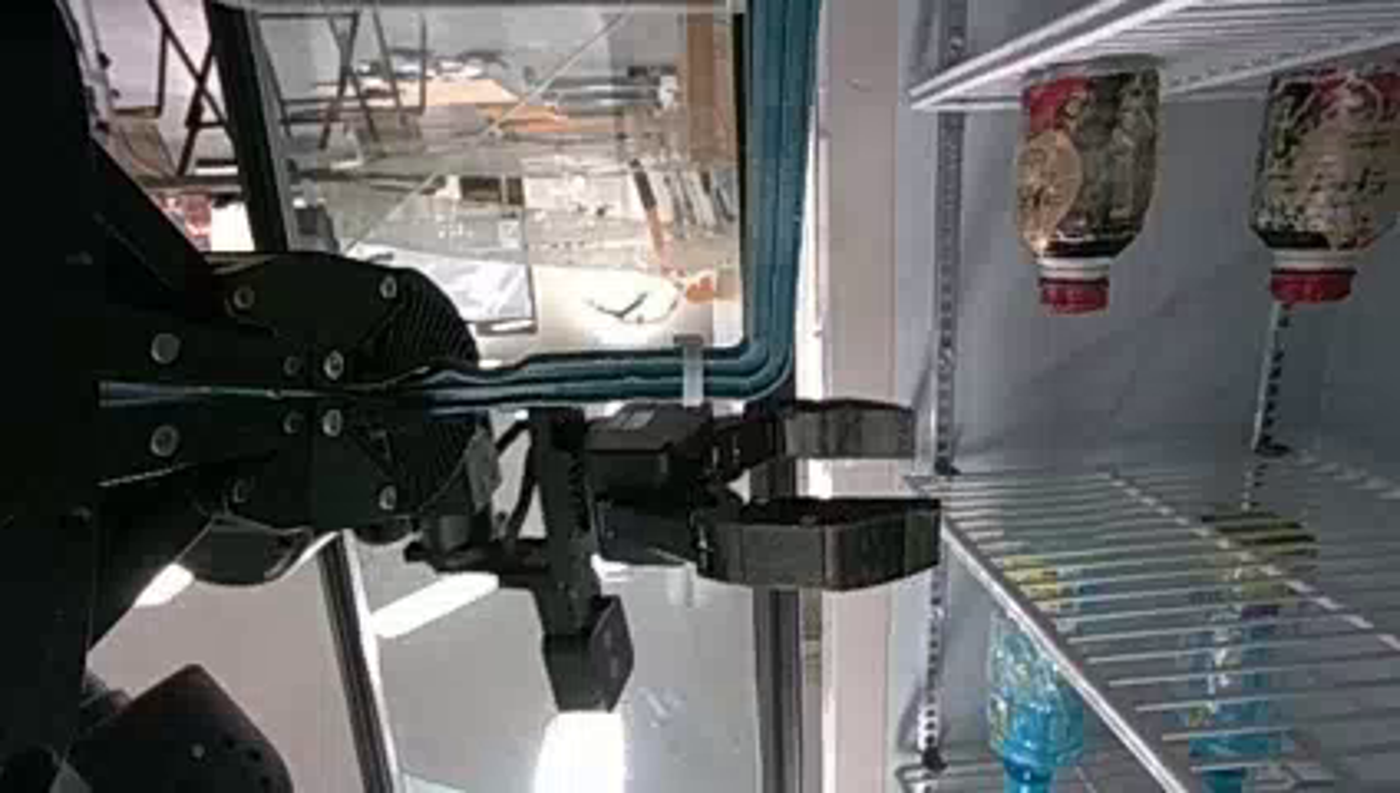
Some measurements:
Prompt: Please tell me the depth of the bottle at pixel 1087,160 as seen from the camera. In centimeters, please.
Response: Somewhere near 37.8 centimeters.

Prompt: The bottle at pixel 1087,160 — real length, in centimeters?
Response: Around 13.4 centimeters, longest side.

